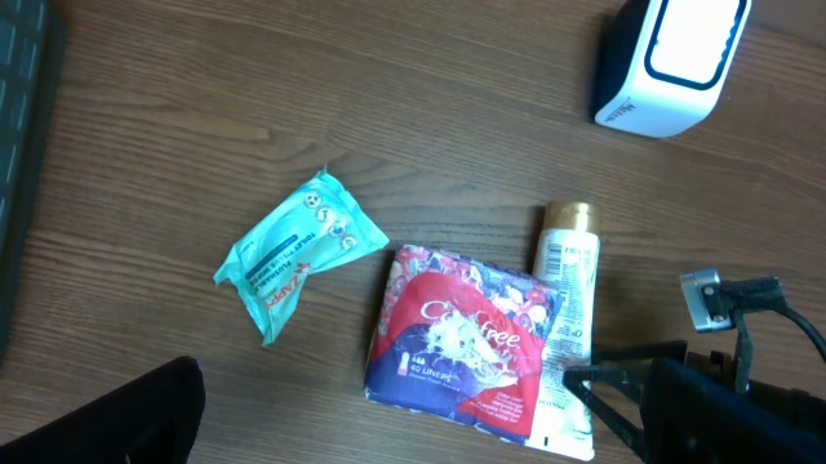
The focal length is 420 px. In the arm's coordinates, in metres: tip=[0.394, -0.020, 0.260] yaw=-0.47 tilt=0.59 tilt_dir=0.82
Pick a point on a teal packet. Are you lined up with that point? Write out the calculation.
Teal packet: pixel (316, 232)
Where the gripper would land: (354, 305)
Offset right in the picture ≈ -0.033 m
Offset up in the picture ≈ 0.057 m
Picture right, in the arm's axes = (cos(yaw), sin(yaw)) = (cos(-0.47), sin(-0.47)) = (0.892, -0.453)
Picture up, in the arm's axes = (-sin(yaw), cos(yaw)) = (0.453, 0.892)
Move = offset right × picture right + offset up × picture up = -0.033 × (0.892, -0.453) + 0.057 × (0.453, 0.892) = (-0.004, 0.066) m
Goal = tip + move = (0.394, -0.020) + (-0.004, 0.066) = (0.390, 0.046) m
Distance to move = √((-0.004)² + 0.066²) = 0.066 m
Lined up (within 0.02 m)? 0.066 ≥ 0.02, so no
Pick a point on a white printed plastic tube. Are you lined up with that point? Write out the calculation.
White printed plastic tube: pixel (569, 240)
Where the gripper would land: (354, 305)
Offset right in the picture ≈ 0.169 m
Offset up in the picture ≈ 0.056 m
Picture right, in the arm's axes = (cos(yaw), sin(yaw)) = (cos(-0.47), sin(-0.47)) = (0.892, -0.453)
Picture up, in the arm's axes = (-sin(yaw), cos(yaw)) = (0.453, 0.892)
Move = offset right × picture right + offset up × picture up = 0.169 × (0.892, -0.453) + 0.056 × (0.453, 0.892) = (0.176, -0.027) m
Goal = tip + move = (0.394, -0.020) + (0.176, -0.027) = (0.570, -0.047) m
Distance to move = √(0.176² + (-0.027)²) = 0.178 m
Lined up (within 0.02 m)? 0.178 ≥ 0.02, so no
